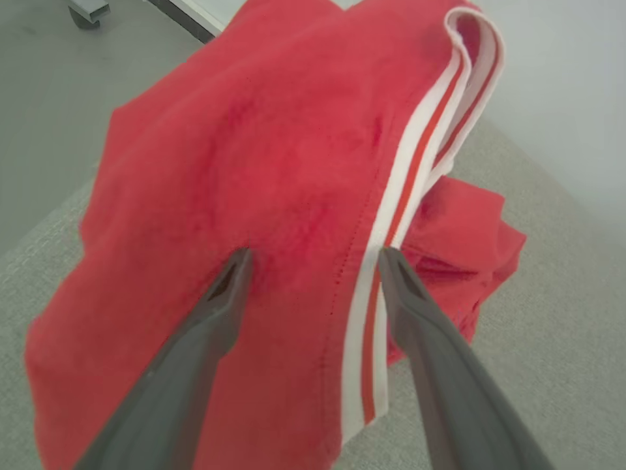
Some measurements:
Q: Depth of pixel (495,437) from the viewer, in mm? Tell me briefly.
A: From the lens, pixel (495,437) is about 53 mm away.
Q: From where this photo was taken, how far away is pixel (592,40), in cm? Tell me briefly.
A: The depth of pixel (592,40) is 32.3 cm.
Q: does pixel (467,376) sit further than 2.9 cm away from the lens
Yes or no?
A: Yes.
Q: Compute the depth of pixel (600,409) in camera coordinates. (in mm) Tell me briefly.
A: Pixel (600,409) is at a depth of 215 mm.
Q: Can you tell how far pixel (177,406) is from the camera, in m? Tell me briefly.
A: The camera is separated from pixel (177,406) by 0.060 m.
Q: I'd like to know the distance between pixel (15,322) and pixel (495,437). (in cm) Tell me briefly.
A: The direct distance between pixel (15,322) and pixel (495,437) works out to 20.6 cm.
